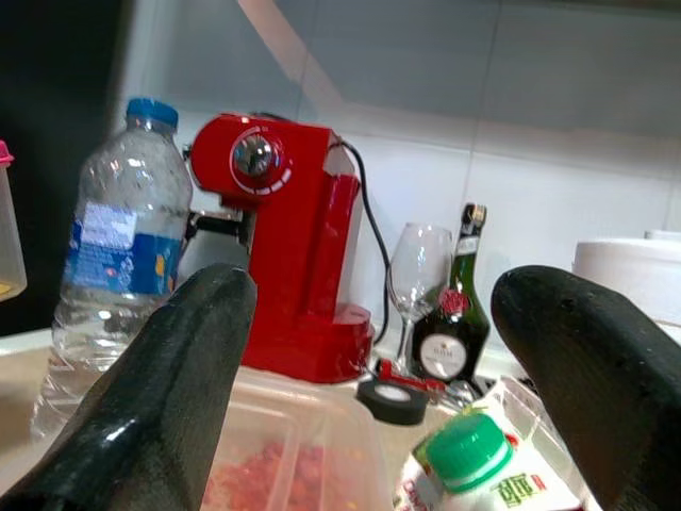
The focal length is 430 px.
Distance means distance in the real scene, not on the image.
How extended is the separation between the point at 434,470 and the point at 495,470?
0.077ft

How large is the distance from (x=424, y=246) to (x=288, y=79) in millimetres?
382

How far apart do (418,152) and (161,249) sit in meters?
0.506

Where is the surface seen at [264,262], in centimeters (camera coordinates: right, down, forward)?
(-8.4, 1.3, 48.5)

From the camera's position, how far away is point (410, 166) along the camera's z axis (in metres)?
0.677

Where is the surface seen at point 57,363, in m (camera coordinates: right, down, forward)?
(-0.161, 0.065, 0.244)

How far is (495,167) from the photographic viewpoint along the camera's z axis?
0.656 m

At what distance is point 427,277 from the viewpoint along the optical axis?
0.552 metres

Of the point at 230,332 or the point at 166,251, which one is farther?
the point at 166,251

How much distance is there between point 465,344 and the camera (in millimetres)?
536

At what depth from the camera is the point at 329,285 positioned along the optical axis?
1.659ft

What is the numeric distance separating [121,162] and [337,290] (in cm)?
31.2

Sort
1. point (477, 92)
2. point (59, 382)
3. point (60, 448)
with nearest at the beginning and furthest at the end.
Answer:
point (60, 448), point (59, 382), point (477, 92)

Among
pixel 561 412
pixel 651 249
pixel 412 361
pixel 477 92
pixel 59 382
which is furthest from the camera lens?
pixel 477 92

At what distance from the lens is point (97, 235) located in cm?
23.6

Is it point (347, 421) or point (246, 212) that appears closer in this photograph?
point (347, 421)

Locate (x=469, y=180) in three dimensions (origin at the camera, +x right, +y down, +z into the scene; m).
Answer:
(0.202, -0.109, 0.661)

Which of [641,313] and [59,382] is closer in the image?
[641,313]

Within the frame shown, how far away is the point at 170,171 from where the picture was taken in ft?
0.850

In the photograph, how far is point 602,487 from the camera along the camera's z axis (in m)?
0.070

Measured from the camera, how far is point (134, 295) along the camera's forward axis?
0.243 m

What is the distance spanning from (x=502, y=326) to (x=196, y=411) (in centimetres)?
7.0

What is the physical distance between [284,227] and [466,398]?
28.5 centimetres
